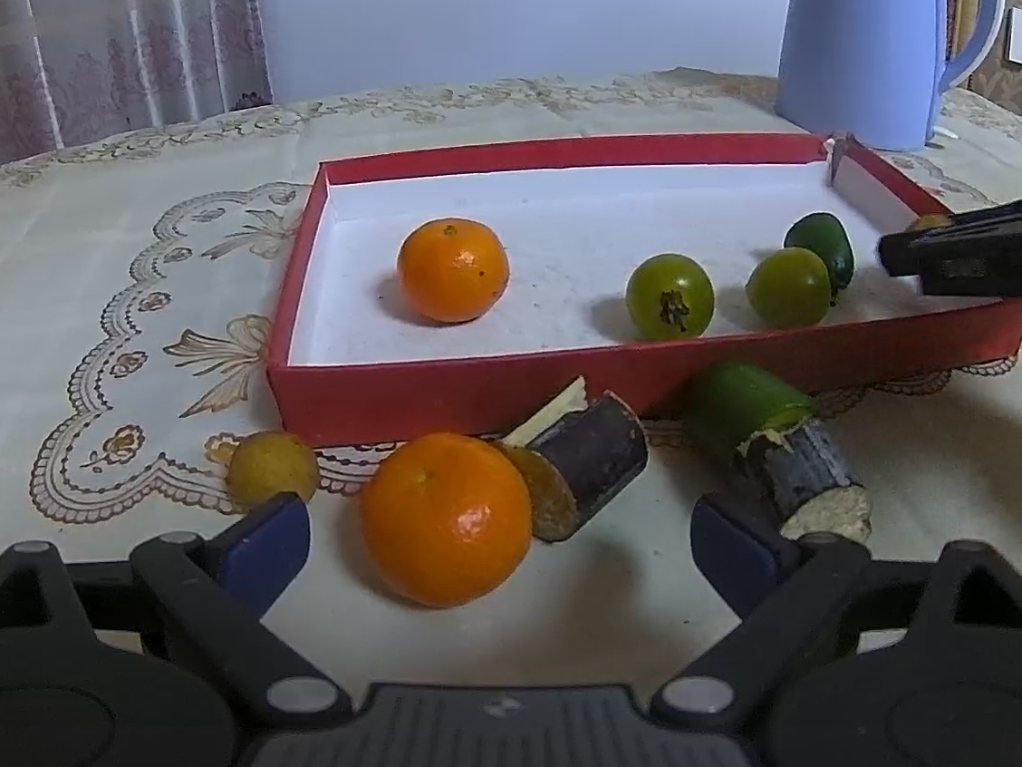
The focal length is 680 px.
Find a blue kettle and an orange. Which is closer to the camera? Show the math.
Blue kettle: at (864, 43), depth ≈ 45.4 cm
Orange: at (447, 505), depth ≈ 15.2 cm
Comparison: 15.2 < 45.4
Closer: orange
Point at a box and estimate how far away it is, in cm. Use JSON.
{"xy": [577, 214], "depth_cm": 35.0}
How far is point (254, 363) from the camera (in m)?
0.252
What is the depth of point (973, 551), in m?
0.077
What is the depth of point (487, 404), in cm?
20.7
